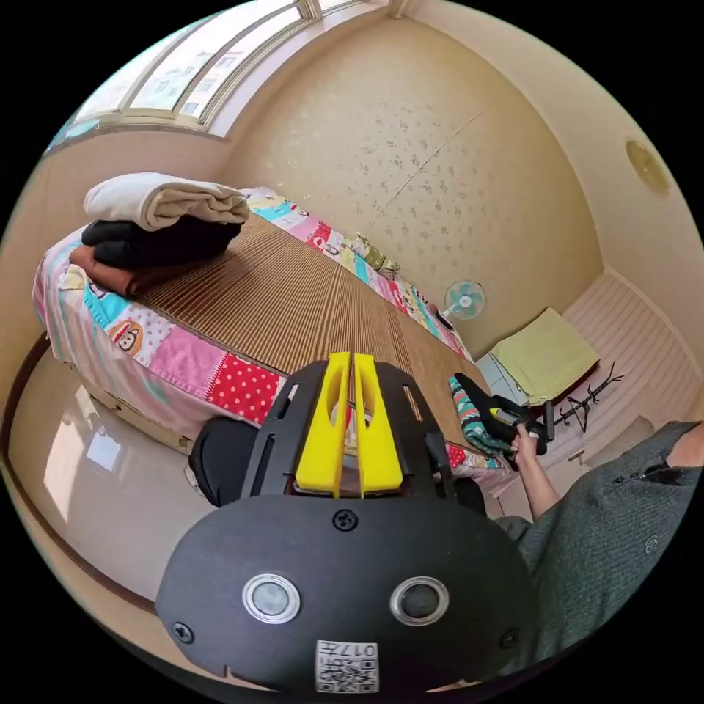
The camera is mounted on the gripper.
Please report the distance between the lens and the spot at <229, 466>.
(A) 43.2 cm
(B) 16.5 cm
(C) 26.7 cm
(C) 26.7 cm
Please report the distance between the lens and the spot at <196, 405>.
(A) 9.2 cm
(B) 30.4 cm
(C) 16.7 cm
(B) 30.4 cm
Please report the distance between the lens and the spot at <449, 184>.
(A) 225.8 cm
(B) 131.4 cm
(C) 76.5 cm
(B) 131.4 cm
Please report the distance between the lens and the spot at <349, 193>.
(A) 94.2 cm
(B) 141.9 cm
(B) 141.9 cm
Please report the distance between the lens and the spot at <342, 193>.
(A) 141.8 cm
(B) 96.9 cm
(A) 141.8 cm
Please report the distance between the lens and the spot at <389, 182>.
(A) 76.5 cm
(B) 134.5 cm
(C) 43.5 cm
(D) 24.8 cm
(B) 134.5 cm
